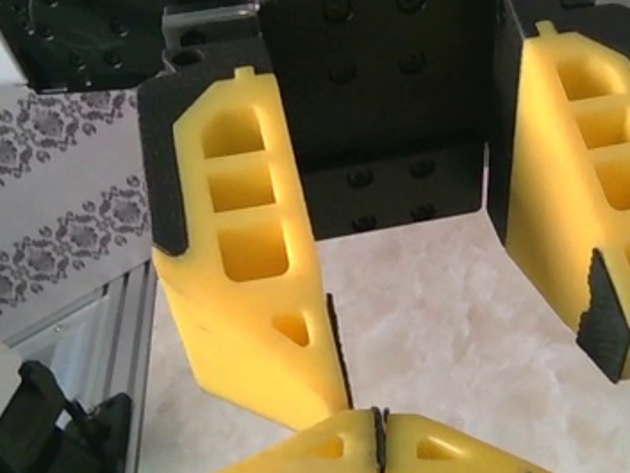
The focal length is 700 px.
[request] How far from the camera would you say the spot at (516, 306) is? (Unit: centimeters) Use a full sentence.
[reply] Relative to the camera, the spot at (516, 306) sits at a depth of 51.8 cm.
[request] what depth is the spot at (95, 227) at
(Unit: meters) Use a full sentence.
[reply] Measured from the camera, the spot at (95, 227) is 0.835 m away.
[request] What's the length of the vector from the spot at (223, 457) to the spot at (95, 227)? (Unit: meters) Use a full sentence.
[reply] Measured point to point, the spot at (223, 457) and the spot at (95, 227) are 0.372 m apart.
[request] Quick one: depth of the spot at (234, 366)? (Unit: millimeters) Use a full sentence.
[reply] The distance from the camera to the spot at (234, 366) is 119 mm.
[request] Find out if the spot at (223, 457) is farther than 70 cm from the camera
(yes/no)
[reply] no
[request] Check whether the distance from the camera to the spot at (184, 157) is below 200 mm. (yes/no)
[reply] yes
